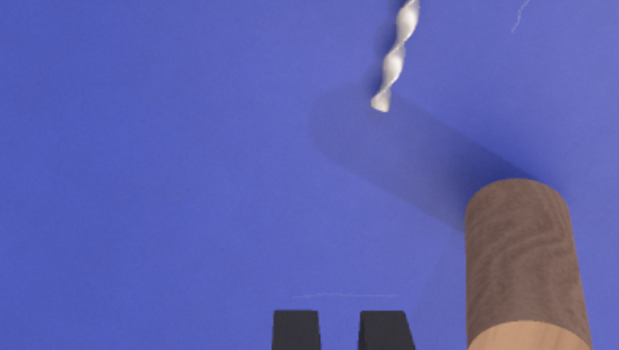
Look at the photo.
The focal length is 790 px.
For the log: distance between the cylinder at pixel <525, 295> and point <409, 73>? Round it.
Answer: About 5 centimeters.
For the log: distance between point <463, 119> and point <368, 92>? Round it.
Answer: About 2 centimeters.
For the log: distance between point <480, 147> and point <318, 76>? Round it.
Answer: About 4 centimeters.
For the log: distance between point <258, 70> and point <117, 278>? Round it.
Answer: About 9 centimeters.
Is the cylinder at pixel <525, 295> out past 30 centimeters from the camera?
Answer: No.
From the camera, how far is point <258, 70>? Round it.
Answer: About 18 centimeters.
